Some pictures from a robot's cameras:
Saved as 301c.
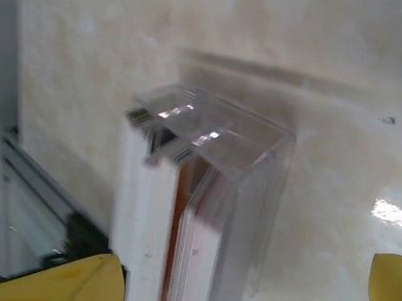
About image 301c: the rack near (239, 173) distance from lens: 14.4 centimeters.
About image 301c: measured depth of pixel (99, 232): 37.3 centimeters.
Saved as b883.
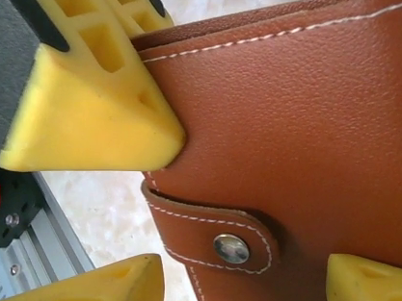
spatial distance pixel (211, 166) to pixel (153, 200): 2.5 centimeters.
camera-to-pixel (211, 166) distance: 9.3 centimeters.
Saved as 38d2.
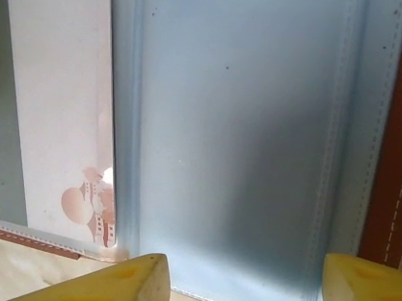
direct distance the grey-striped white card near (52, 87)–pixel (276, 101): 7.1 centimeters.
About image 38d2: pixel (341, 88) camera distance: 8.0 centimeters.
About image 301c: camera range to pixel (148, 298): 19.0 centimeters.
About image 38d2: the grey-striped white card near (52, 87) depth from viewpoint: 12.0 centimeters.
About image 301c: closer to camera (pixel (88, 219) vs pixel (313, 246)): Pixel (313, 246).
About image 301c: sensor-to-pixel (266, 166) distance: 16.4 centimeters.
